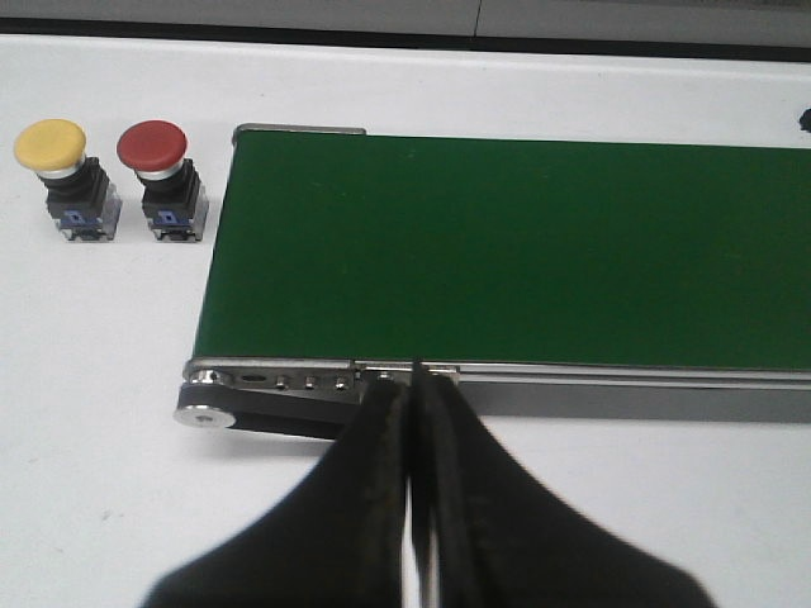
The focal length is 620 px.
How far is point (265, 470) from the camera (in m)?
0.342
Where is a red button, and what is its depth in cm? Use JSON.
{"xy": [153, 145], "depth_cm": 36.1}
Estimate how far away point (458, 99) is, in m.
0.502
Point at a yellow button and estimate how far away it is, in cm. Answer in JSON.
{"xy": [52, 145], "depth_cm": 35.7}
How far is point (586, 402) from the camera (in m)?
0.372
